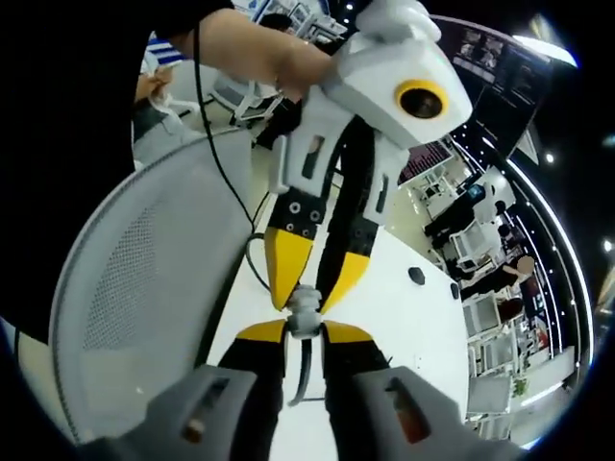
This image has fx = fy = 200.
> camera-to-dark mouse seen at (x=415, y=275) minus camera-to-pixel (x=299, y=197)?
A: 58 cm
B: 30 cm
A
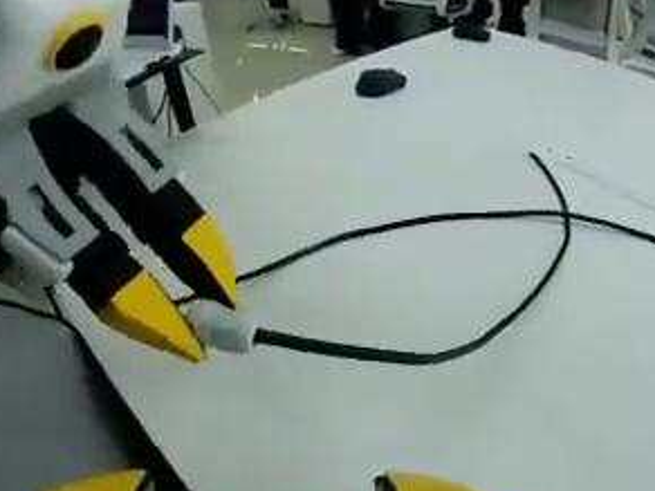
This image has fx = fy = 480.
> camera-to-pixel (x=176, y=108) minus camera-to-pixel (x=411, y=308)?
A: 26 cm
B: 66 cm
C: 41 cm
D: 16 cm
C
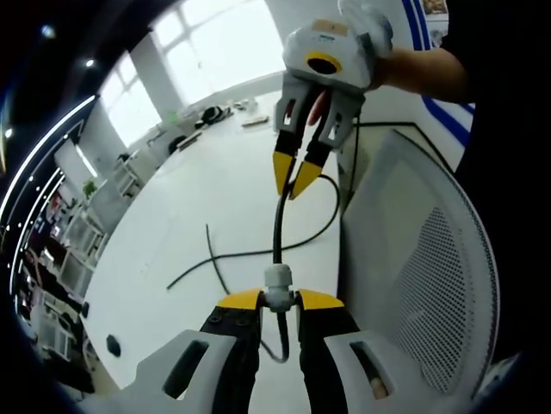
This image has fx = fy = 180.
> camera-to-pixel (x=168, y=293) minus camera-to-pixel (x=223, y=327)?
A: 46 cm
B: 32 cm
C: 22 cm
B
